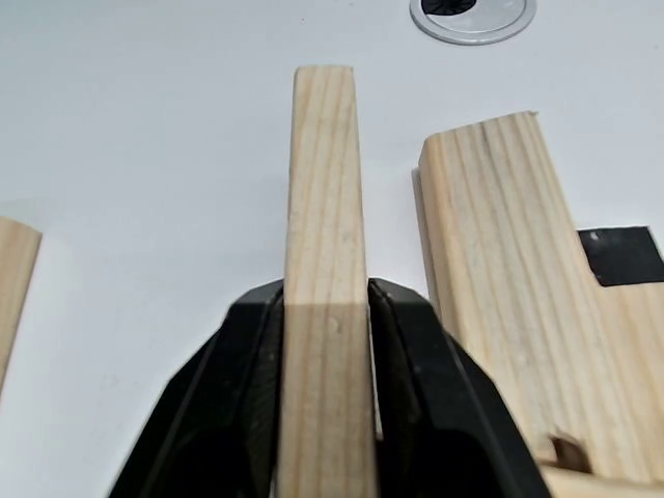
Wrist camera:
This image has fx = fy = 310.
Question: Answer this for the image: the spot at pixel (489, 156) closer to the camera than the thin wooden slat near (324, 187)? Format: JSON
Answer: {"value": false}

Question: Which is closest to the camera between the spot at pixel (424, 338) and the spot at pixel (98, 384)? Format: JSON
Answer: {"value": "spot at pixel (424, 338)"}

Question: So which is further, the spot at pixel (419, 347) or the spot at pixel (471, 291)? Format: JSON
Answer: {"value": "spot at pixel (471, 291)"}

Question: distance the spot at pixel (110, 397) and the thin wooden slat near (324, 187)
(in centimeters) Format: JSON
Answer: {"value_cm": 10.9}

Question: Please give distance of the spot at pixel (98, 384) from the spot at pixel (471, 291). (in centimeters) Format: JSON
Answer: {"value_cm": 13.8}

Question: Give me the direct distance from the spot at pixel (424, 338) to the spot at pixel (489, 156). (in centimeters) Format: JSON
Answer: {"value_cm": 8.6}

